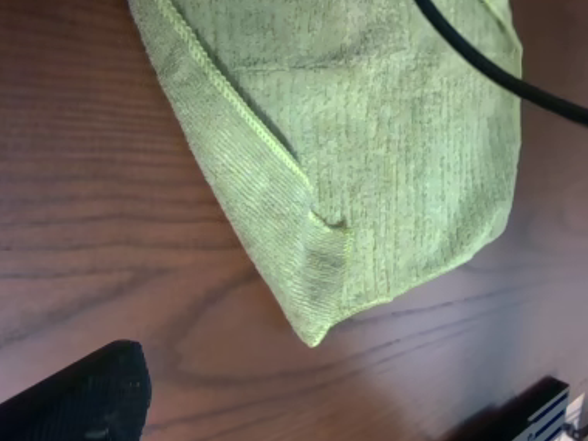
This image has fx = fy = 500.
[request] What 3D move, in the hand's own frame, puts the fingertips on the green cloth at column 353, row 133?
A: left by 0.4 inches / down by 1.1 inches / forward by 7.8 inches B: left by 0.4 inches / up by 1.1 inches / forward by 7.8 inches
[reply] A: left by 0.4 inches / down by 1.1 inches / forward by 7.8 inches
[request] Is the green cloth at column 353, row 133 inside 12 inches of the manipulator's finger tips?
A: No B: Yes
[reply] B: Yes
